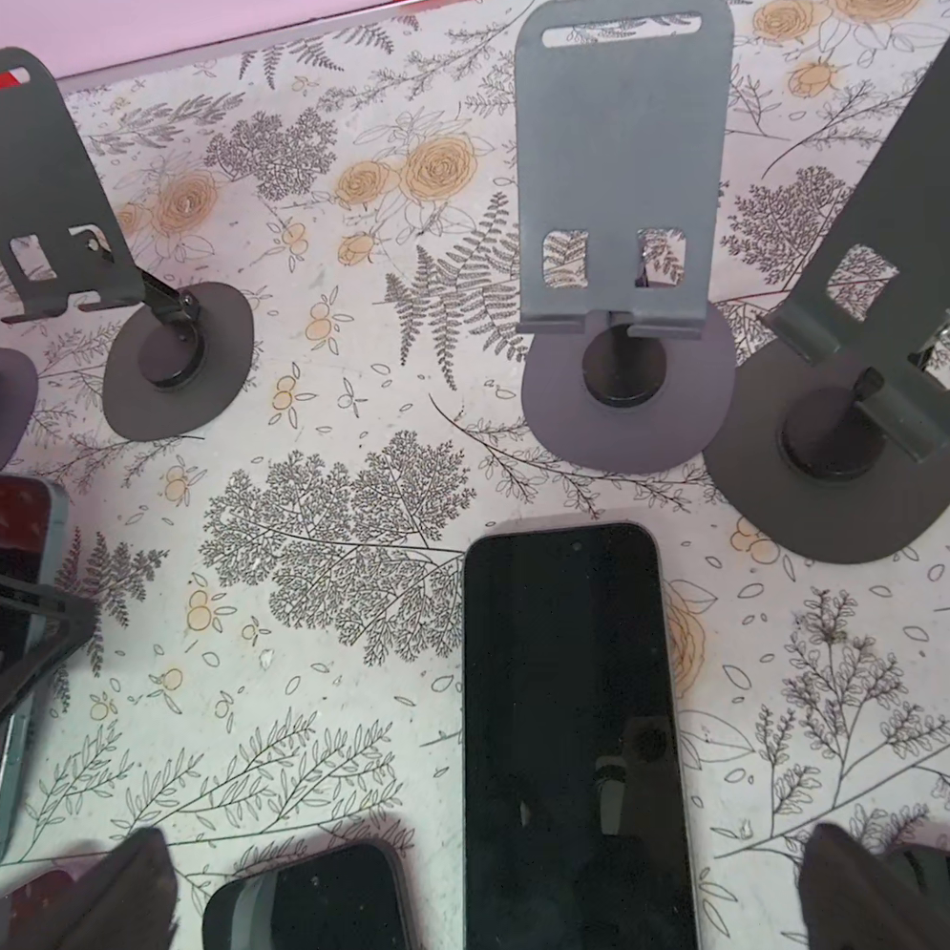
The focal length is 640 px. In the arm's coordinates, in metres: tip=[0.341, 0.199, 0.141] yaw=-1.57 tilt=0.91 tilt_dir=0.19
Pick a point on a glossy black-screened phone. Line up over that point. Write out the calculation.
Glossy black-screened phone: at (583, 946)
Where the gripper would land: (571, 834)
Gap right in the picture ≈ 0.002 m
Gap up in the picture ≈ -0.029 m
Picture right, in the arm's axes = (cos(yaw), sin(yaw)) = (cos(-1.57), sin(-1.57)) = (0.001, -1.000)
Picture up, in the arm's axes = (-sin(yaw), cos(yaw)) = (1.000, 0.001)
Move = gap right × picture right + gap up × picture up = 0.002 × (0.001, -1.000) + (-0.029) × (1.000, 0.001) = (-0.029, -0.002) m
Goal = tip + move = (0.341, 0.199) + (-0.029, -0.002) = (0.312, 0.197) m
Distance to move = √((-0.029)² + (-0.002)²) = 0.029 m
Lined up before the move (within 0.02 m)? 0.029 ≥ 0.02, so no
